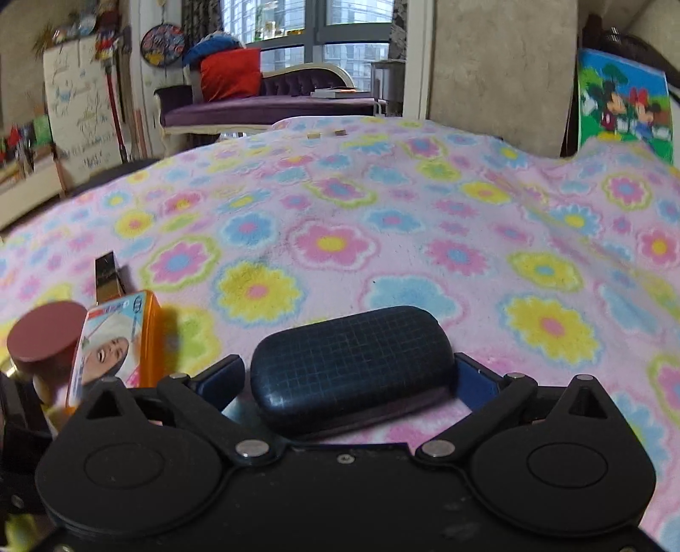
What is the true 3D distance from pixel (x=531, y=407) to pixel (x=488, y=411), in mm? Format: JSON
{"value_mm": 21}

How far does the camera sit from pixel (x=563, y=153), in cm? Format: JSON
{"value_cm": 53.6}

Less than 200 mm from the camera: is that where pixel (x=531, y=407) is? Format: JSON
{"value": true}

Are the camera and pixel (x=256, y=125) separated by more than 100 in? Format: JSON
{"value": false}

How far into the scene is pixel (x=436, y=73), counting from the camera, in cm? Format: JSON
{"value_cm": 61.9}

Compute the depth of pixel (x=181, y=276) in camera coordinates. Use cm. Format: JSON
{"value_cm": 21.4}

